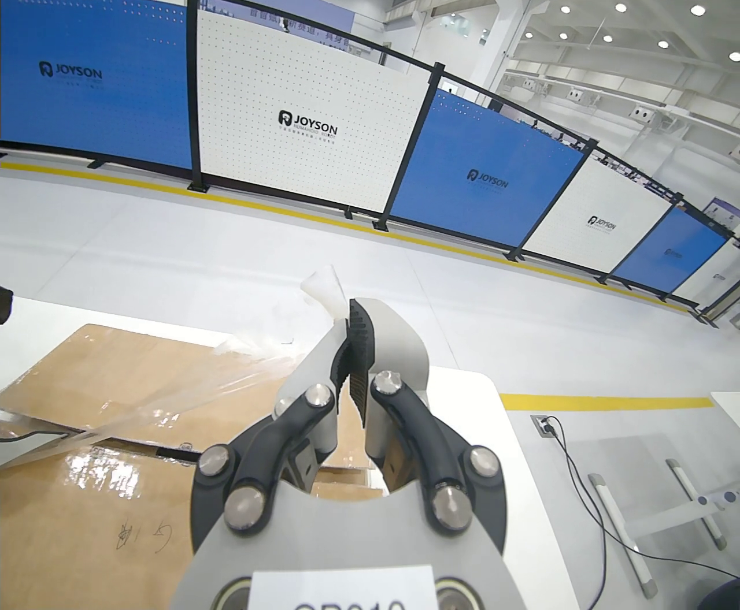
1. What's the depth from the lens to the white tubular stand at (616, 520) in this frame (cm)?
107.7 cm
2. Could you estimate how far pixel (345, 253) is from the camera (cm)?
189.8 cm
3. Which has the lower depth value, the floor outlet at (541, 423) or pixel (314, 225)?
The floor outlet at (541, 423)
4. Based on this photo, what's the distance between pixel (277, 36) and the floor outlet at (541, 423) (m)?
2.553 m
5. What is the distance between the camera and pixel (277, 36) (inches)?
58.0 in
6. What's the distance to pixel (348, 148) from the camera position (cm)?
193.7 cm
